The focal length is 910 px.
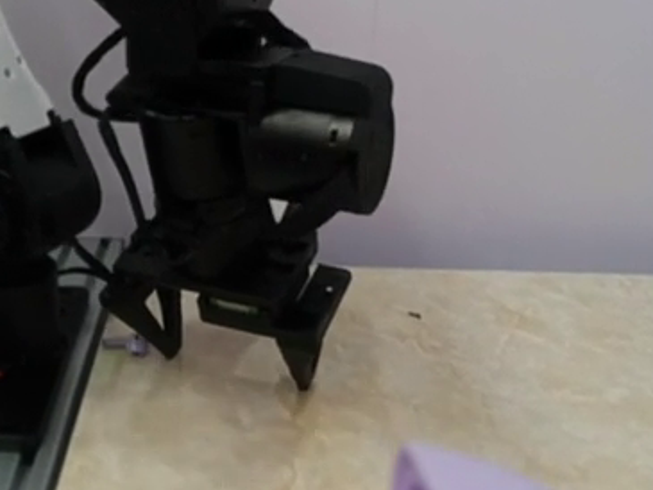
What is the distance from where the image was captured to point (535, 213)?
0.796 metres

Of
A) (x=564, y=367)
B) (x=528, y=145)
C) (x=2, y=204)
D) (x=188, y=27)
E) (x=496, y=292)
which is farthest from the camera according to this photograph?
(x=528, y=145)

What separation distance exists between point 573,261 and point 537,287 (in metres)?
0.100

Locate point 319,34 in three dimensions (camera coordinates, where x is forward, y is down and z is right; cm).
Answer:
(72.1, -16.8, -0.5)

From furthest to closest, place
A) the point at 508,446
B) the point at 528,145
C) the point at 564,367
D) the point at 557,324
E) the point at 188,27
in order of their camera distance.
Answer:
1. the point at 528,145
2. the point at 557,324
3. the point at 564,367
4. the point at 508,446
5. the point at 188,27

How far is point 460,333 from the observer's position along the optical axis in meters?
0.650

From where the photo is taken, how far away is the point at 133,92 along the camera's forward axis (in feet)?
1.450

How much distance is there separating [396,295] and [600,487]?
25.5 centimetres

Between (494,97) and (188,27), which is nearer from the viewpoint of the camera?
(188,27)

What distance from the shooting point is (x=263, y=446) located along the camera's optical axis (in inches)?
19.84

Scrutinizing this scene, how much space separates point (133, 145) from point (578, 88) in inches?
14.86

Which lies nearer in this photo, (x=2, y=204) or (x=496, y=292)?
(x=2, y=204)

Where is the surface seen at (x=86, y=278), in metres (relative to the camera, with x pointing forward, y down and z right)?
(0.692, 0.025, -0.186)

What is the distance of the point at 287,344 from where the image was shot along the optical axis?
0.502 metres

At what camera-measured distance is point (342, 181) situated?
0.418 metres

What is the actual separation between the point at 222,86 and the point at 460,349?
28.7 cm

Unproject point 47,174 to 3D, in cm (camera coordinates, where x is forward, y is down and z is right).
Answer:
(50.0, -4.0, -15.7)

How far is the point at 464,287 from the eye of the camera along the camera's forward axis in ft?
2.379

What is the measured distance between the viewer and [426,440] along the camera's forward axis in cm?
51.7

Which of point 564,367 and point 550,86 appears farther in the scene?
point 550,86

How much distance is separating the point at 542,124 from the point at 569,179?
58 mm

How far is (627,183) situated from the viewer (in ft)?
2.601

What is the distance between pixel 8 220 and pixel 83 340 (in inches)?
5.67
